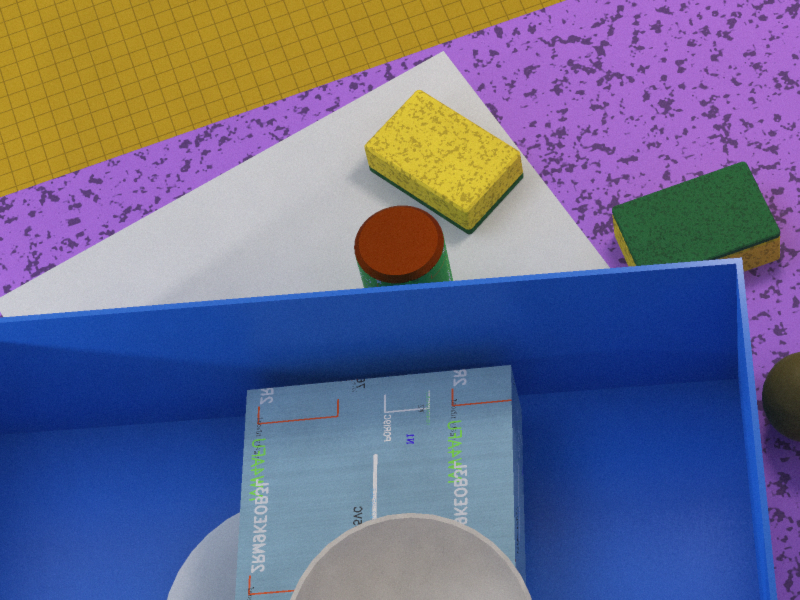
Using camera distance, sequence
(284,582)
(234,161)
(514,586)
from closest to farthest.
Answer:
(514,586) < (284,582) < (234,161)

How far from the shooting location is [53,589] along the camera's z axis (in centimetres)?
181.4

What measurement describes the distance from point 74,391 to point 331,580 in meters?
0.33

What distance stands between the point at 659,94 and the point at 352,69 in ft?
2.98

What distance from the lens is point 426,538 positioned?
5.251 ft

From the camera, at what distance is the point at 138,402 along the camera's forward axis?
184.5 centimetres

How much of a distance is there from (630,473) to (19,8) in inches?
54.46

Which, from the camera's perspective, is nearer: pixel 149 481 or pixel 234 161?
pixel 149 481

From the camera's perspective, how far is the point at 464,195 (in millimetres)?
1903

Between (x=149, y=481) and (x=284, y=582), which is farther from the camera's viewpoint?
(x=149, y=481)

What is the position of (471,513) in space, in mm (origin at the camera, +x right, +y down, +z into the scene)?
(49, 147, 1698)

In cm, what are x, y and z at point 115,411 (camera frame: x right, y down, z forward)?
(-21.5, 8.4, 185.7)

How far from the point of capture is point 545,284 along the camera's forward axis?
170.7 centimetres

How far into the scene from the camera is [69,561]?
1.82m

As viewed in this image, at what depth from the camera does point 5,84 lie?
113.66 inches

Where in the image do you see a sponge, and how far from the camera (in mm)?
[700,222], 1860 mm

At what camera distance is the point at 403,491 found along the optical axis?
5.639 feet

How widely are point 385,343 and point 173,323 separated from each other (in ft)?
0.51
